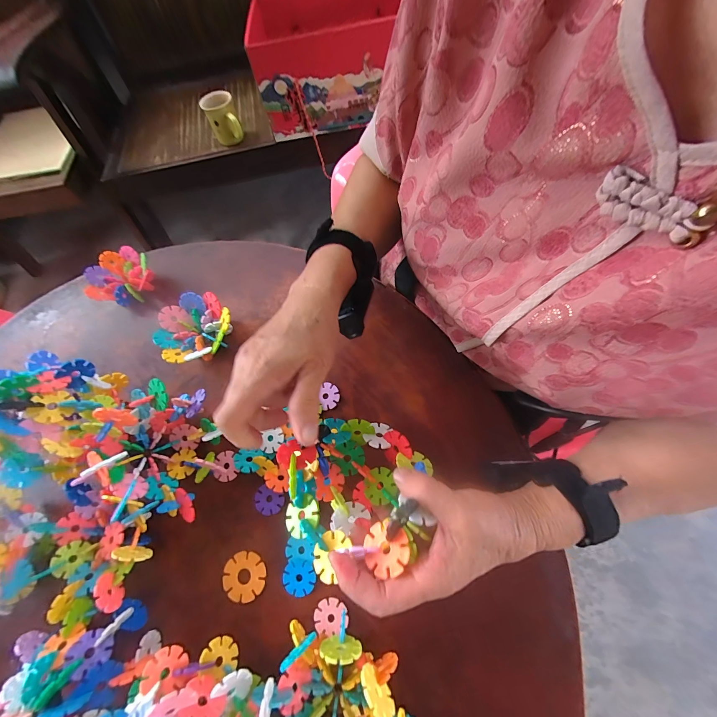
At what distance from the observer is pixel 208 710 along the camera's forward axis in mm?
218

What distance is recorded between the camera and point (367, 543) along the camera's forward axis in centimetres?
21.2

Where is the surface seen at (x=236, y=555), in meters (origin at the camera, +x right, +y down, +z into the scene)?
(-0.126, 0.203, 0.320)

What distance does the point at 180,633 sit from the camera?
0.304m

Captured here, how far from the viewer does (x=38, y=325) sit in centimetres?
43.4

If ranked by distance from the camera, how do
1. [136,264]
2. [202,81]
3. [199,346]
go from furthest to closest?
[202,81], [136,264], [199,346]

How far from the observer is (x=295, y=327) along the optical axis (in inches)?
8.99

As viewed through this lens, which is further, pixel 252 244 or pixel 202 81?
pixel 202 81

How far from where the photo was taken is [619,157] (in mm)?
139

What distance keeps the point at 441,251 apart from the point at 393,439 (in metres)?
0.162

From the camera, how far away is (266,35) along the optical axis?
0.605 meters

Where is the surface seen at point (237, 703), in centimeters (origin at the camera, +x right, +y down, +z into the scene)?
(-9.3, 26.5, 23.9)

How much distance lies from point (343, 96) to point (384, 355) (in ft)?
2.200

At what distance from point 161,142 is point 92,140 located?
0.172m

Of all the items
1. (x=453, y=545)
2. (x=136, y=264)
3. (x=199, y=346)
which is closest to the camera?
(x=453, y=545)

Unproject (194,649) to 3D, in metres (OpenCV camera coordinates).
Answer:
(-0.156, 0.276, 0.295)

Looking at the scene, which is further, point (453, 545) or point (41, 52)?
point (41, 52)

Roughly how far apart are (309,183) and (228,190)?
25.4 centimetres

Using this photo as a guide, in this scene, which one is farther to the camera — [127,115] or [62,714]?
[127,115]

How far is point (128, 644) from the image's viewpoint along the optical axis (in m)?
0.296

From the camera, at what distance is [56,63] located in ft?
2.308

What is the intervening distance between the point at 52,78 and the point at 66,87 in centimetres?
2.4

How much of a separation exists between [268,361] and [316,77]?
2.438 feet
